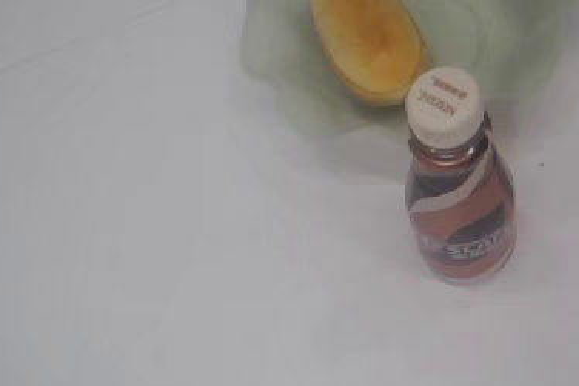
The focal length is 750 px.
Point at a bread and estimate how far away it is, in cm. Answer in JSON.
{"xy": [371, 39], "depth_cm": 46.2}
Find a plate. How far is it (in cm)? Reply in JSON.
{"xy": [487, 0], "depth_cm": 52.1}
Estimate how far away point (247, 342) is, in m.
0.484
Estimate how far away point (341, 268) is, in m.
0.485
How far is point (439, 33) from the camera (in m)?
0.522
